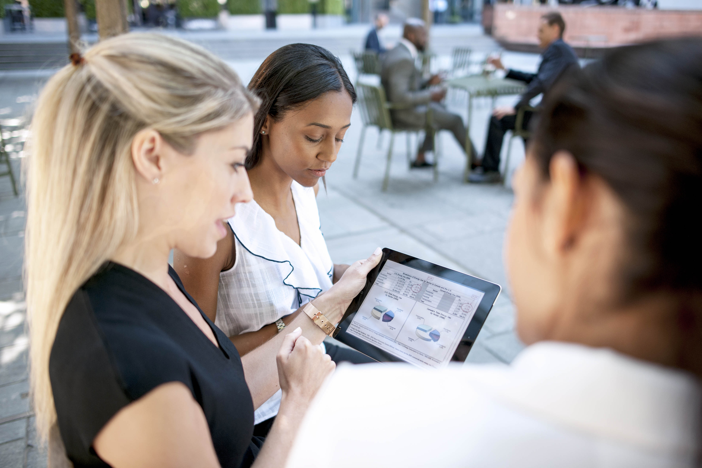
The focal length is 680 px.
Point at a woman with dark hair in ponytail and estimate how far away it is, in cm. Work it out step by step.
Location: (278, 209)
Opposite edges: (258, 433), (311, 46)
Apparent span = √((311 − 258)² + (433 − 46)²) = 391 px
Real span ≈ 71.6 cm
Depth = focal length × real span ÷ apparent span = 680 × 71.6 ÷ 391 = 124.5 cm
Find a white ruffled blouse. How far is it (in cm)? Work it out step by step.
Location: (272, 271)
Opposite edges: (257, 423), (297, 183)
Apparent span = √((297 − 257)² + (423 − 183)²) = 243 px
Real span ≈ 42.5 cm
Depth = focal length × real span ÷ apparent span = 680 × 42.5 ÷ 243 = 118.9 cm
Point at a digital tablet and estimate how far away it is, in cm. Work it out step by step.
Location: (417, 313)
Opposite edges: (340, 323), (494, 302)
Apparent span = √((494 − 340)² + (323 − 302)²) = 155 px
Real span ≈ 23.4 cm
Depth = focal length × real span ÷ apparent span = 680 × 23.4 ÷ 155 = 102.7 cm
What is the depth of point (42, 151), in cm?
78.4
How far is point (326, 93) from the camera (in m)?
1.24
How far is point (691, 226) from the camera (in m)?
0.57
